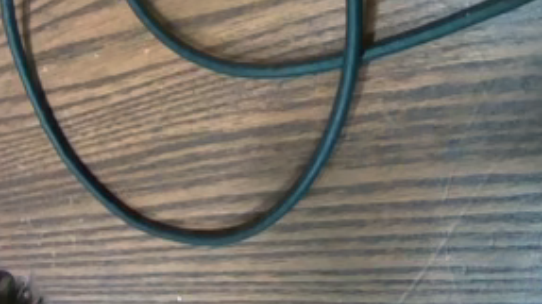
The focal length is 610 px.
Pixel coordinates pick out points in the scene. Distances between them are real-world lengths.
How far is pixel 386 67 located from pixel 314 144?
27 millimetres

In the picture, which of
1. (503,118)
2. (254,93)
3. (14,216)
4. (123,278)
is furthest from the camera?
(14,216)

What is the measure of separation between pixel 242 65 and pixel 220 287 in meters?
0.07

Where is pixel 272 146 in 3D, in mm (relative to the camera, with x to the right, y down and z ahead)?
(1, -2, 148)

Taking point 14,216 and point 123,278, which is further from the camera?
point 14,216

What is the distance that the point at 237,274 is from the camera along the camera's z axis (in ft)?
0.56

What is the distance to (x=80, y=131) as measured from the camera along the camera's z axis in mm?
184

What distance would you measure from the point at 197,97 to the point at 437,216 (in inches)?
2.58

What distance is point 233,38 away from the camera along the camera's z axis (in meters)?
0.14

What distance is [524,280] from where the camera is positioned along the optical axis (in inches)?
4.91

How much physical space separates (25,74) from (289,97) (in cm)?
8.9

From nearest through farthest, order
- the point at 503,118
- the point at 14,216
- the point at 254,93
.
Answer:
1. the point at 503,118
2. the point at 254,93
3. the point at 14,216

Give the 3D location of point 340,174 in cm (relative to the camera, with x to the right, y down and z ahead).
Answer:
(1.6, 0.5, 14.0)

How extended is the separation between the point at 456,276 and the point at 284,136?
1.95 inches

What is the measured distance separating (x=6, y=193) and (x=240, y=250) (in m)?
0.09

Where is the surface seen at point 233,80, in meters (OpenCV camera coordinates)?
(-0.009, -0.017, 0.148)

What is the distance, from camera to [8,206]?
0.22 m

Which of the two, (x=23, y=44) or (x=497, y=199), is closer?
(x=497, y=199)

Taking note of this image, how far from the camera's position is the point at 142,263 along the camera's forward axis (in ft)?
0.62

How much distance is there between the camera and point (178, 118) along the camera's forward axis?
16.1 centimetres

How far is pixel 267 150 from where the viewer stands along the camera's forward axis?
0.490ft

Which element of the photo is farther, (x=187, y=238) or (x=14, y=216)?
(x=14, y=216)

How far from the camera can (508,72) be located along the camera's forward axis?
0.11 metres
